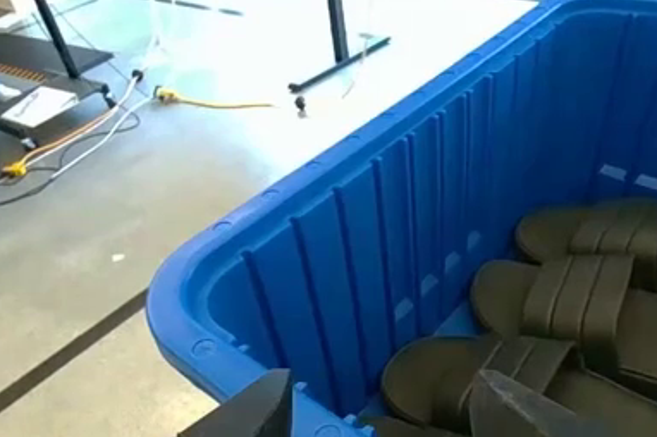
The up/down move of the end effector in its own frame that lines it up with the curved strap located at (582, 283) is 7.0 centimetres down.
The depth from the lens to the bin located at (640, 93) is 43.7 centimetres.
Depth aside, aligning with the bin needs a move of 23.2 centimetres to the right and 5.9 centimetres up.
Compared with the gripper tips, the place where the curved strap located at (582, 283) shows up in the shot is higher.
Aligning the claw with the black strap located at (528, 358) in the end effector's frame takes 11.1 centimetres to the right and 9.8 centimetres down.
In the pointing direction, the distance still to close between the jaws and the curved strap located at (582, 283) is 28.3 centimetres.
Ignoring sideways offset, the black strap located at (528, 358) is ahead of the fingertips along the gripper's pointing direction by 21.7 centimetres.
